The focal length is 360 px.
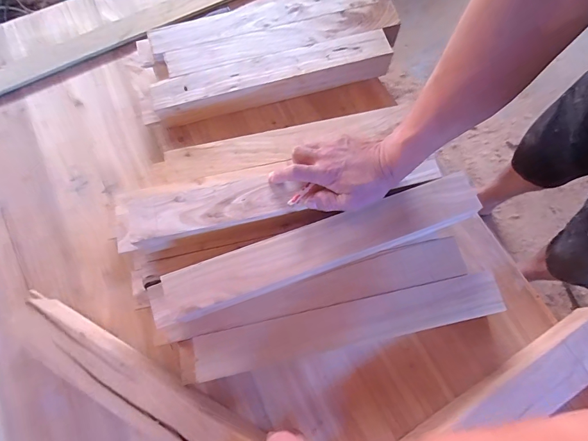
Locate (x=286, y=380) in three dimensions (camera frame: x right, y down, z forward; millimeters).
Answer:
(-11, 240, 535)

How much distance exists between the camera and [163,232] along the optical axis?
47.4cm

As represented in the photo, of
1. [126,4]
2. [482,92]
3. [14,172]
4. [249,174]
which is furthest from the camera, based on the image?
[126,4]

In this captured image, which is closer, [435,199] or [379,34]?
[435,199]

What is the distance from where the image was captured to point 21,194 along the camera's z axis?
61.6 centimetres

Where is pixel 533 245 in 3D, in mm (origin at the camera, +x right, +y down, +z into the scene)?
(808, 83, 1203)

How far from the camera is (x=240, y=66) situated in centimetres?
63.2

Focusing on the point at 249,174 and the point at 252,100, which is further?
the point at 252,100

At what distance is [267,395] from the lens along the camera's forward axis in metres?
0.53

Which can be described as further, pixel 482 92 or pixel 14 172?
pixel 14 172

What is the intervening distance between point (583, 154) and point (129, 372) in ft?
2.79

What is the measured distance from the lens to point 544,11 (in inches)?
11.02

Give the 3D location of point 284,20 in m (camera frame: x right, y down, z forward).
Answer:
(-0.018, -0.371, 0.663)

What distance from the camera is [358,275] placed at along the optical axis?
512 mm

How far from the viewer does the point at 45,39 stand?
70.9 cm

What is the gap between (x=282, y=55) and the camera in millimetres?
639

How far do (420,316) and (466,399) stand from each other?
0.423 ft

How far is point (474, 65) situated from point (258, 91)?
396 millimetres

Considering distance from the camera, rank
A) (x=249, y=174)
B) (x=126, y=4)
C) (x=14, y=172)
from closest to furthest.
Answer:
(x=249, y=174) < (x=14, y=172) < (x=126, y=4)

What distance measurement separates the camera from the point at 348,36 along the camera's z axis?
649 millimetres

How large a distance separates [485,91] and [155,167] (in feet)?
1.66

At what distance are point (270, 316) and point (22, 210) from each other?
1.533 ft

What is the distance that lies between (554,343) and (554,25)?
41.0 cm
